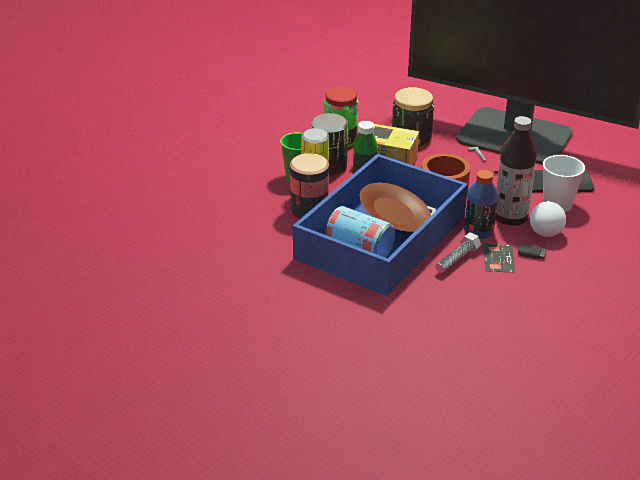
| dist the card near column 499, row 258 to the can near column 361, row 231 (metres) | 0.3 |
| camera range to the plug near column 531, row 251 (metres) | 2.1 |
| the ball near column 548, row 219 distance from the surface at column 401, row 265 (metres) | 0.3 |
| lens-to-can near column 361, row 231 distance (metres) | 2.0 |
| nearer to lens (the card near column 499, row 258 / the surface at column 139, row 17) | card near column 499, row 258 |
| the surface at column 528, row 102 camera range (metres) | 2.4 |
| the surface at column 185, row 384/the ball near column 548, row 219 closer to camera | surface at column 185, row 384 |
